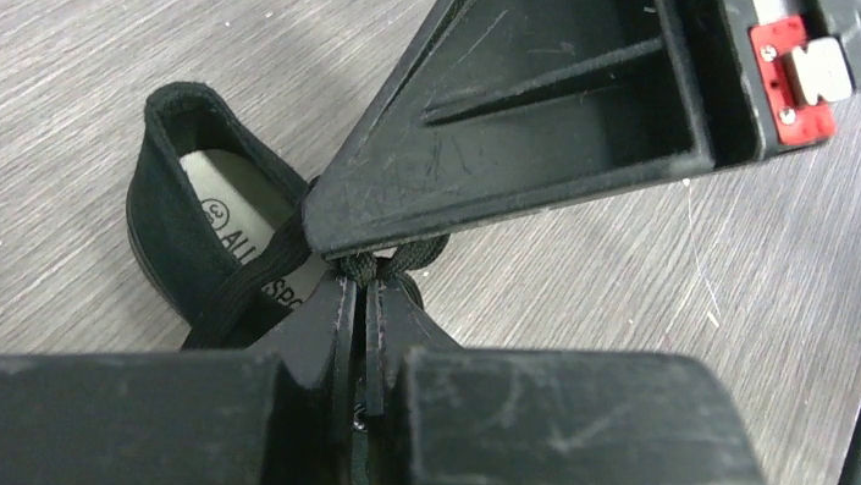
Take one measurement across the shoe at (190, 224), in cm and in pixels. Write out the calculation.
True size ≈ 6.1 cm
Endpoints: (135, 254), (292, 169)
Size in the image = √((292 - 135)² + (254 - 169)²) = 179 px
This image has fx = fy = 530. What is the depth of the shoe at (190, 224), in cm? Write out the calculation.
Depth = focal length · true size / size in the image = 530 · 6.1 / 179 = 18.1 cm
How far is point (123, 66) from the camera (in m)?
0.233
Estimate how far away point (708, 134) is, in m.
0.090
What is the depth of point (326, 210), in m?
0.117
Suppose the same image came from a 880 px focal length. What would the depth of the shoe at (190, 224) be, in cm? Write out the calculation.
Depth = focal length · true size / size in the image = 880 · 6.1 / 179 = 30.0 cm
